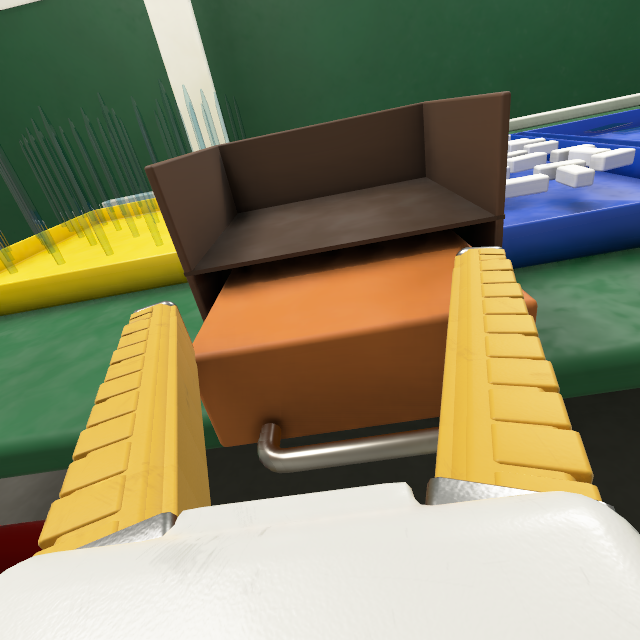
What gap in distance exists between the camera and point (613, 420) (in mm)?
1096

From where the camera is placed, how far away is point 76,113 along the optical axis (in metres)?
1.919

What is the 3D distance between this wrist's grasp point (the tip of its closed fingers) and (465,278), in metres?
0.066

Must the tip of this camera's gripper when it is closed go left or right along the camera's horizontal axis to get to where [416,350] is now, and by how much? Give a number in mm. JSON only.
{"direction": "right", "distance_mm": 51}

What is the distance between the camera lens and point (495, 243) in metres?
0.251

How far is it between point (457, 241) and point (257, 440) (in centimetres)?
19.0

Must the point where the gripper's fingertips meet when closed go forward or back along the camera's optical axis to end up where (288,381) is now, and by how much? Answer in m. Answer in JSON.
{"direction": "forward", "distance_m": 0.029}

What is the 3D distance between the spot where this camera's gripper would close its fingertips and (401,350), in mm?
53

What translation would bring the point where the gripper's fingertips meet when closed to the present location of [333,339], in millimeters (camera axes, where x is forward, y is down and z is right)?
(17, 17, 8)

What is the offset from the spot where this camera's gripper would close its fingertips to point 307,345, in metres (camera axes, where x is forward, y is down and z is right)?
(0.018, 0.021, -0.005)

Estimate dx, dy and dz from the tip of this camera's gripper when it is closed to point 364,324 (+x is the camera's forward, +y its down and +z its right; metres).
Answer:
(0.018, 0.010, 0.024)

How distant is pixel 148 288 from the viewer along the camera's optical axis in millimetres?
666

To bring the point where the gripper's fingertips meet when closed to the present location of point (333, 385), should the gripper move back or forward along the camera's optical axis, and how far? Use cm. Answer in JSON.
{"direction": "forward", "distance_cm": 3.0}

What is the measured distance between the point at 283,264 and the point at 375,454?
0.533 feet

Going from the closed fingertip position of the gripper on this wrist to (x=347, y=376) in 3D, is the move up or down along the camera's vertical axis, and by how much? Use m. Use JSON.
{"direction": "down", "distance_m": 0.038}

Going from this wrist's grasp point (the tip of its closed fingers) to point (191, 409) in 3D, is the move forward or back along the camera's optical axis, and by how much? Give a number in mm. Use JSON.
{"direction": "back", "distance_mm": 53}

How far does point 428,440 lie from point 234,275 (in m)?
0.185

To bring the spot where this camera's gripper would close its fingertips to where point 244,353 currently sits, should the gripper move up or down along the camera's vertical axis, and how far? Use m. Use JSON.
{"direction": "down", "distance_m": 0.025}

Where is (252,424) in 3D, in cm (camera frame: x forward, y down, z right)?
(21.2, 6.0, -3.9)

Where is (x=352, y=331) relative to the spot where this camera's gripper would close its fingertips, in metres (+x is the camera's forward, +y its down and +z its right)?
(0.016, 0.013, 0.018)
